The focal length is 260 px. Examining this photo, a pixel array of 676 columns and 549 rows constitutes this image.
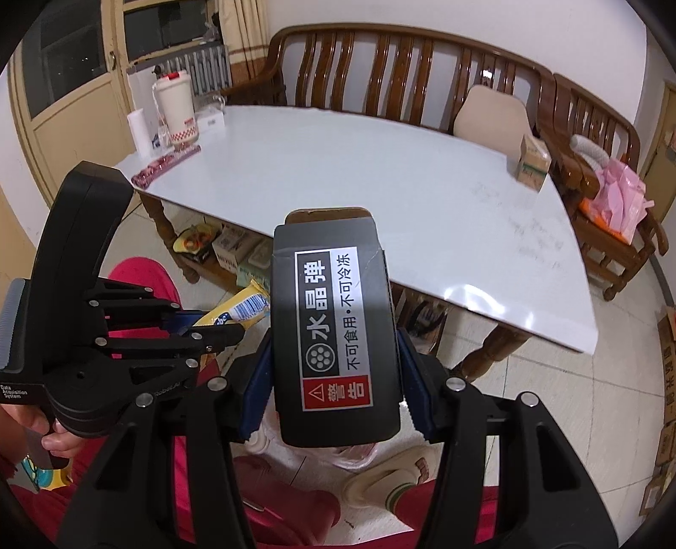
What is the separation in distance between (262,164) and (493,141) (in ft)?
3.441

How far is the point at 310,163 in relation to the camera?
41.2 cm

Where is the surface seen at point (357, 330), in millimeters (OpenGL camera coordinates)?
(8, -22, -102)

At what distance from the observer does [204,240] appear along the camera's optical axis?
693 mm

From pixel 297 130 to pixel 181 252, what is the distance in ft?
1.599

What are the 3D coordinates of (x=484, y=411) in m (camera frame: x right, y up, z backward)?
(0.043, -0.041, -0.061)

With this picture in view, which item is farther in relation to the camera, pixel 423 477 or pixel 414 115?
pixel 414 115

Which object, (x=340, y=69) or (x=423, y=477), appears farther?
(x=340, y=69)

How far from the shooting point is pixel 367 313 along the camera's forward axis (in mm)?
105

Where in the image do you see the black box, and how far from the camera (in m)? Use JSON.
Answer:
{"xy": [334, 333], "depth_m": 0.101}

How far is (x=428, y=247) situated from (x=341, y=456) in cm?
39.0

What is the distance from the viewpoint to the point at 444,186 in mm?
372

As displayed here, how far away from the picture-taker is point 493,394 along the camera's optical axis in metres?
0.635

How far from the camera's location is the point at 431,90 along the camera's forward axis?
3.642ft

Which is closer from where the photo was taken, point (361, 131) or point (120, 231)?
point (361, 131)

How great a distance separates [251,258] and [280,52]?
146.2 cm

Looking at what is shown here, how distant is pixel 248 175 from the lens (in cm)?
39.5

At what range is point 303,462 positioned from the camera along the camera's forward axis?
536 millimetres
